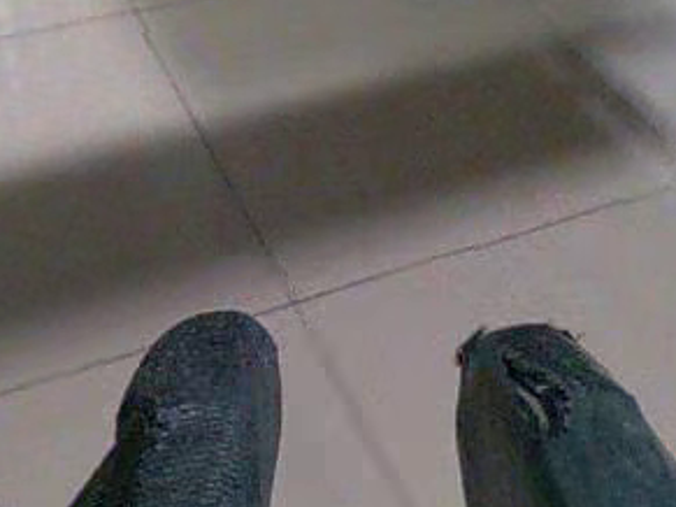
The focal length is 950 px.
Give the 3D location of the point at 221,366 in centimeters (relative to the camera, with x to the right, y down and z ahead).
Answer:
(-1.0, 1.0, 8.0)

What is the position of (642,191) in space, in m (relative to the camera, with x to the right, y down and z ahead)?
(0.359, -0.071, 1.138)

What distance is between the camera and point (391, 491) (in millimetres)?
847

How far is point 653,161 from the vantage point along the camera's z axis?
46.10 inches

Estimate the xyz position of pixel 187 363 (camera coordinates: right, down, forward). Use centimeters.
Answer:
(-1.3, 1.0, 8.1)

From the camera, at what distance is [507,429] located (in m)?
0.08

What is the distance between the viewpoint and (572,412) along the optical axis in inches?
3.00

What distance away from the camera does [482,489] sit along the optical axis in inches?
3.57

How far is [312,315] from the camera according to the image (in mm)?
957

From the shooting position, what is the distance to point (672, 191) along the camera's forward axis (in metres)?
1.14

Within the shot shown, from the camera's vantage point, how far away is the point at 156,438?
7.0cm

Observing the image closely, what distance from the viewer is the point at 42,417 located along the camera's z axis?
840mm
